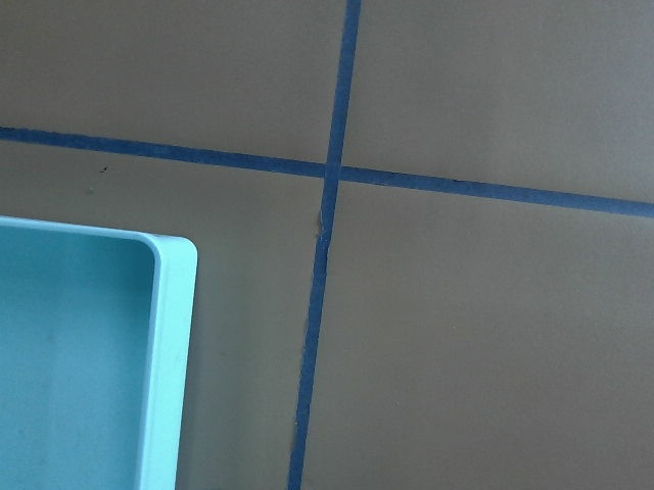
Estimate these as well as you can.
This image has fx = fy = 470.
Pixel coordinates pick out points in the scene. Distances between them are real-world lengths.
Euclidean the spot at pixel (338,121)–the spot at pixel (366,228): 7.8 centimeters
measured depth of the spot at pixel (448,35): 33.1 centimeters
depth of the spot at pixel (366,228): 33.8 centimeters
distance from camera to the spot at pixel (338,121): 33.4 centimeters
